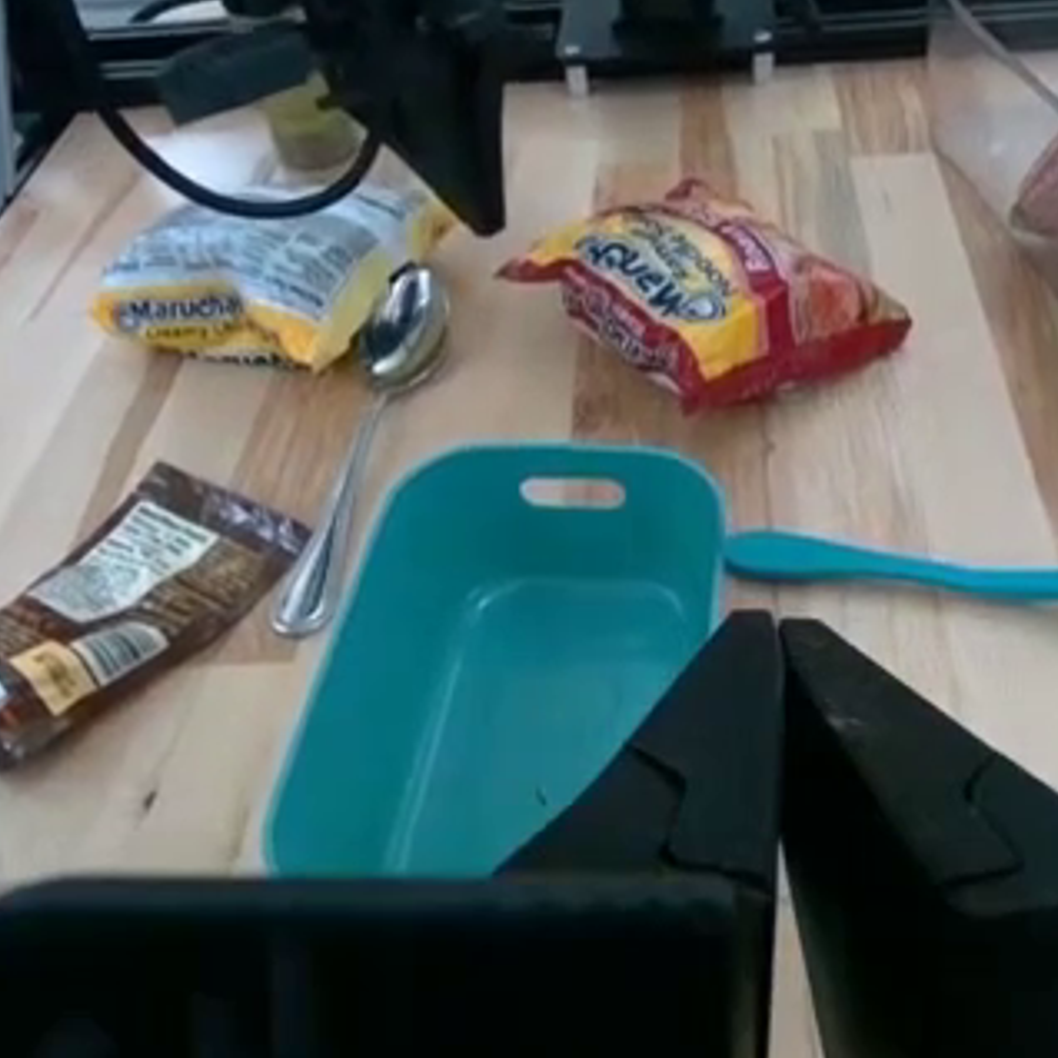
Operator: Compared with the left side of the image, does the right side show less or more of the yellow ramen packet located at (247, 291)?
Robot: less
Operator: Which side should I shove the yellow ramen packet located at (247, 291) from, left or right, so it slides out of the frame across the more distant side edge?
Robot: left
